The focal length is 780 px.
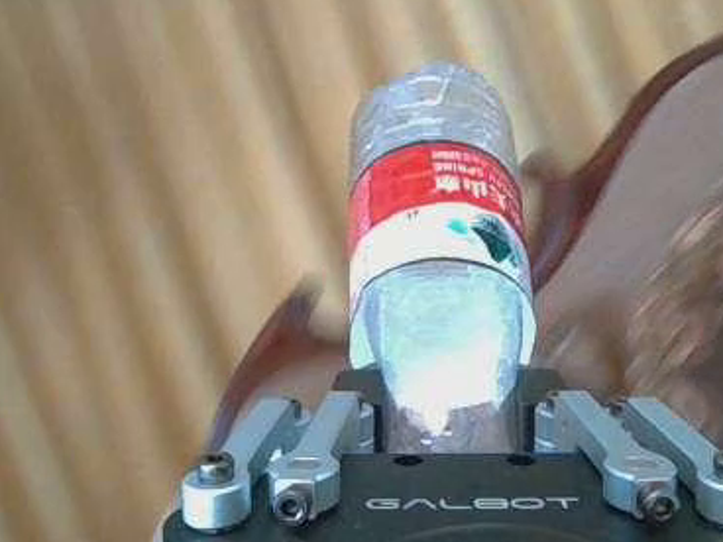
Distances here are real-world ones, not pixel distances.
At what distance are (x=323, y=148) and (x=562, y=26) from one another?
0.778m

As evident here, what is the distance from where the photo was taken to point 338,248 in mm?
2115

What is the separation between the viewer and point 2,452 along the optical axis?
2153mm

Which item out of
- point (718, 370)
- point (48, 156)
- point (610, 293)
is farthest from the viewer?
point (48, 156)

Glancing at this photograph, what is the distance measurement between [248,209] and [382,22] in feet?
2.103

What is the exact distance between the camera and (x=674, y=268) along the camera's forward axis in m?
1.435

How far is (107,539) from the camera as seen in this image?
7.174ft

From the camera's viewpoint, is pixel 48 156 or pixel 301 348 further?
pixel 48 156

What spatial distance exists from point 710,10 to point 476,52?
73.9cm

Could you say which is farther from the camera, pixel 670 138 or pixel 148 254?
pixel 148 254

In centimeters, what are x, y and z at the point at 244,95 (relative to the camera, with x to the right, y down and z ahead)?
(-31.8, -48.4, 211.3)

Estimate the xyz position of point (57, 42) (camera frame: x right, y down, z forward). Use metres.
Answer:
(-0.812, -0.616, 2.078)

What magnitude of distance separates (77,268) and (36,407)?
15.15 inches

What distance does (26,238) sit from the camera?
211.5 cm

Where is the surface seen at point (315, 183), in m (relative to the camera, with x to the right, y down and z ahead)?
(-0.124, -0.244, 2.144)

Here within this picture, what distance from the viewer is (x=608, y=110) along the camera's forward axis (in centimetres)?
216.7

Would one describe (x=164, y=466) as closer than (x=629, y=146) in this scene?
No

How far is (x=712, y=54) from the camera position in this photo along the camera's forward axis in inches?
64.07

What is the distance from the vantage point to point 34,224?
2114mm

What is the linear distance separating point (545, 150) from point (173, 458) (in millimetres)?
1335

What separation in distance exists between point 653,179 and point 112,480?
1.608 meters

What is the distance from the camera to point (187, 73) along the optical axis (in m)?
2.109

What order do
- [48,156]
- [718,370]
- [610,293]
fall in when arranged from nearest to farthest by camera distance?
[718,370]
[610,293]
[48,156]
